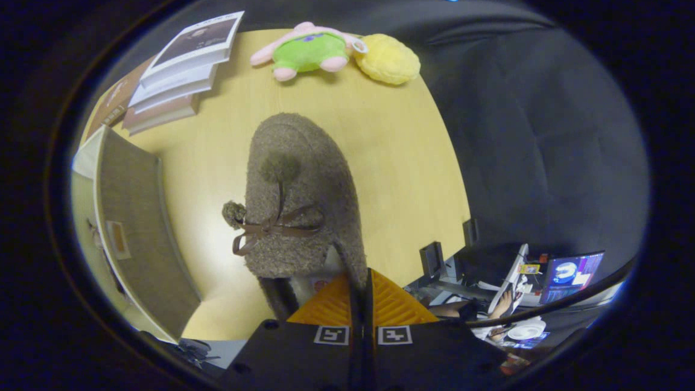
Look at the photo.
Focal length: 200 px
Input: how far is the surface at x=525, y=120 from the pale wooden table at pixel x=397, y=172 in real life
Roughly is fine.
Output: Approximately 676 mm
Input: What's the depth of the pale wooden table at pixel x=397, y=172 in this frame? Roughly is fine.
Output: Approximately 390 mm
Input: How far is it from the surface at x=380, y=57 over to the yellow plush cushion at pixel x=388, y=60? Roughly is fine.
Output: Approximately 20 mm
